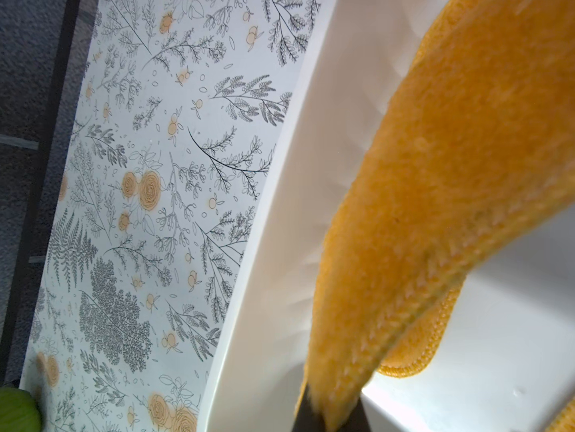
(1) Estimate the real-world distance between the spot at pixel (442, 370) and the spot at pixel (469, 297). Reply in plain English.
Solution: Measured in 3D, the distance from the spot at pixel (442, 370) to the spot at pixel (469, 297) is 0.04 meters.
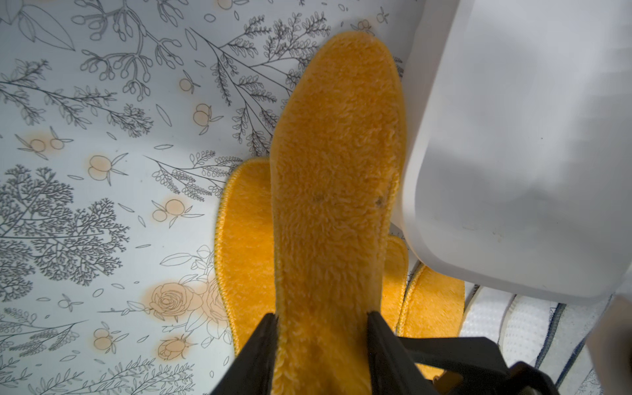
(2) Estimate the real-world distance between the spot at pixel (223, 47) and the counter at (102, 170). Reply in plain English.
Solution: Measured in 3D, the distance from the spot at pixel (223, 47) to the counter at (102, 170) is 0.11 meters.
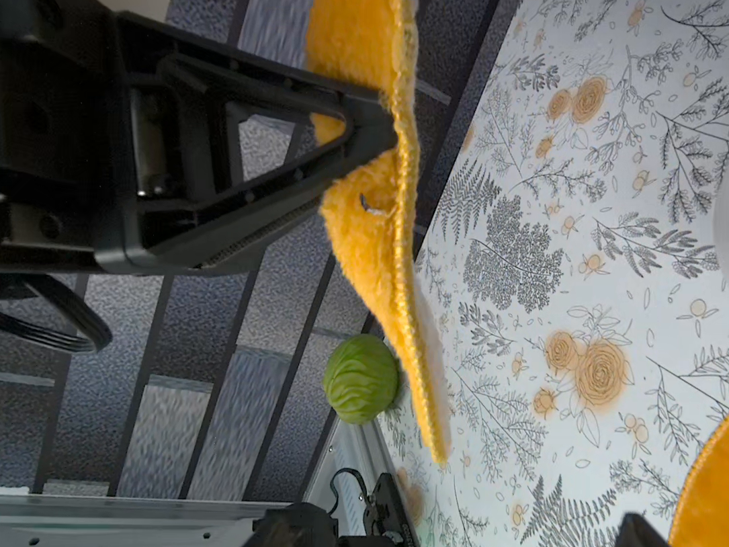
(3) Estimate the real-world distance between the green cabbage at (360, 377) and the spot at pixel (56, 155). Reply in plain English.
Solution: Measured in 3D, the distance from the green cabbage at (360, 377) to the spot at pixel (56, 155) is 0.43 meters.
